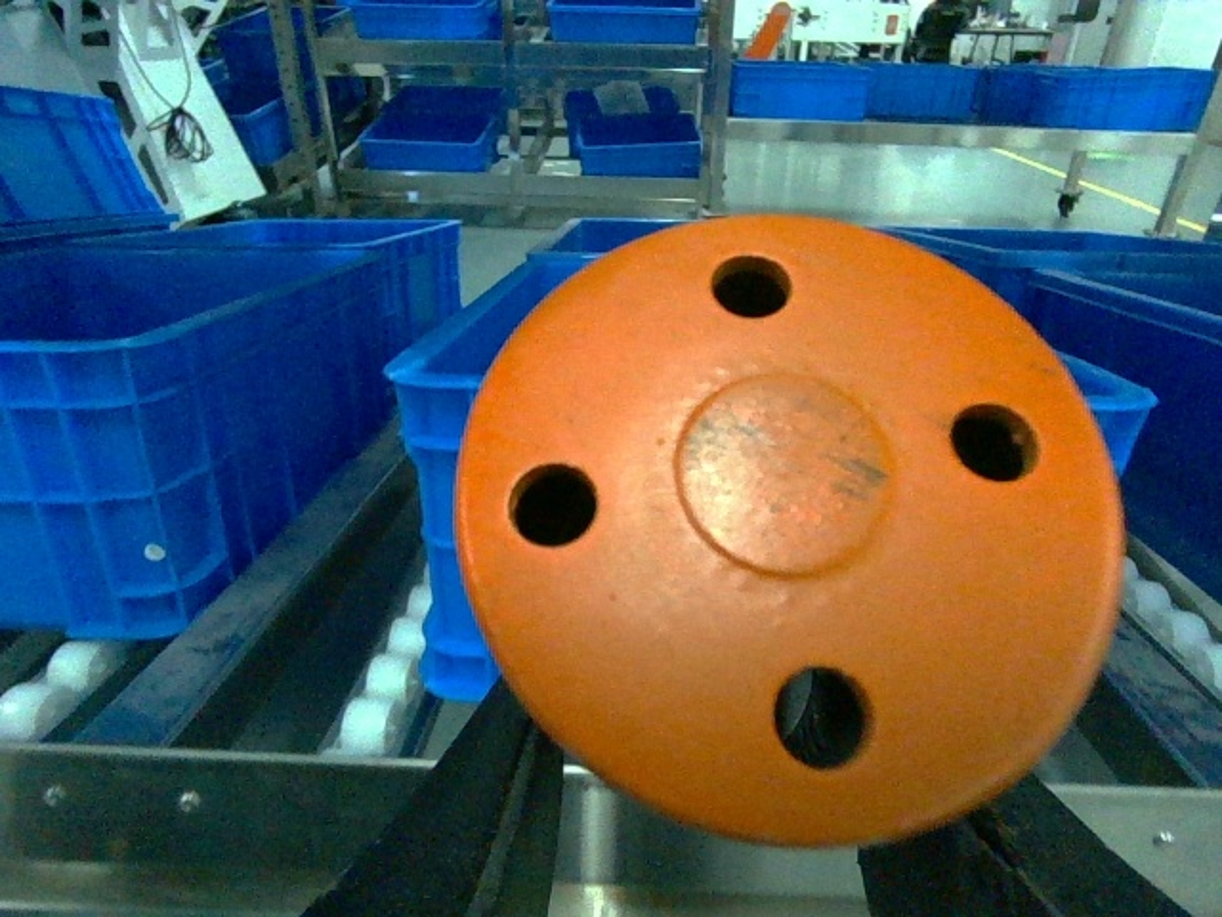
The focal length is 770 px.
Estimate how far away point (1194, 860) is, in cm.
32.4
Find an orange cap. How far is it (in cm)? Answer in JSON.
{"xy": [787, 526], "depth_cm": 7.5}
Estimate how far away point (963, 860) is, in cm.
7.3
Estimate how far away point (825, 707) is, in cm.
7.6
